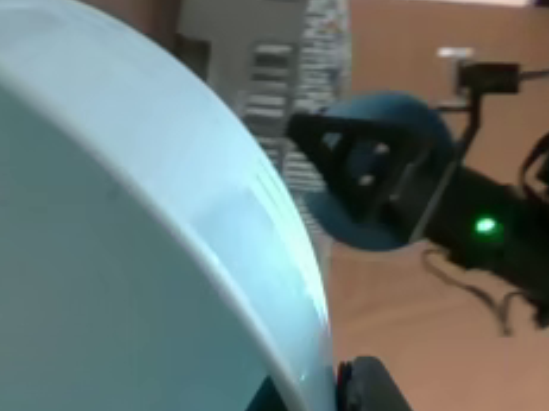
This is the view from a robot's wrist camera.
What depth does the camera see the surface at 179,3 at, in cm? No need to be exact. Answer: It's about 60cm away.
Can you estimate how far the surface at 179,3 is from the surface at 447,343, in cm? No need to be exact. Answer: Somewhere around 71cm.
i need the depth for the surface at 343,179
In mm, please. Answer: 464mm, roughly.
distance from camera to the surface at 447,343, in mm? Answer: 1122mm from the camera.
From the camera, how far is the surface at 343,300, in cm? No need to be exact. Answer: Its depth is about 114cm.
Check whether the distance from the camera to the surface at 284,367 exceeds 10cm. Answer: no
